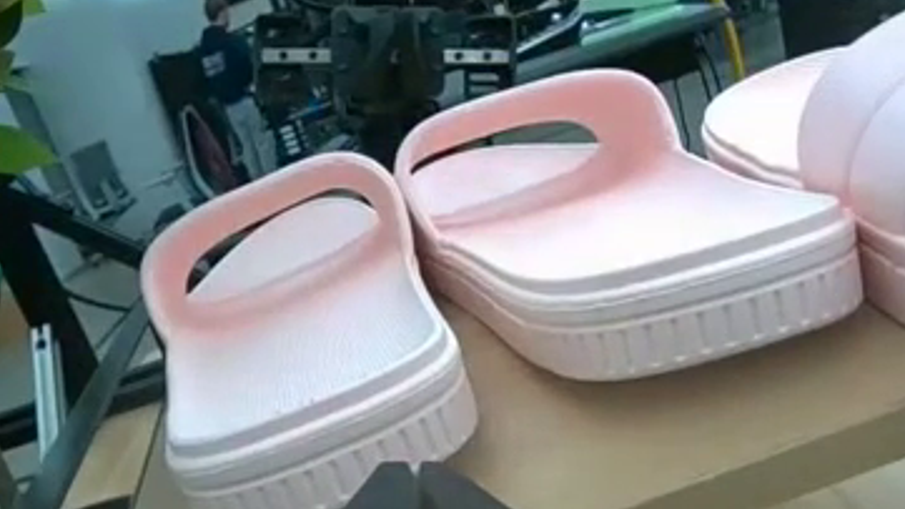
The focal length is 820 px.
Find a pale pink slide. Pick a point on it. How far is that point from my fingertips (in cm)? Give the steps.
Where the fingertips would meet: at (425, 487), depth ~ 10.9 cm
Pale pink slide: at (312, 347), depth ~ 21.4 cm
Ahead = object depth - fingertip depth = 21.4 - 10.9 = 10.5 cm
Right of the fingertips ~ -2.0 cm
Down from the fingertips ~ -1.9 cm
Total distance = sqrt(ahead**2 + right**2 + down**2) = sqrt(10.5**2 + (-2.0)**2 + (-1.9)**2) = 10.9 cm
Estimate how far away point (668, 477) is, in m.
0.164
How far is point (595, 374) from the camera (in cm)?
18.5
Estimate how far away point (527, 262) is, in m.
0.217
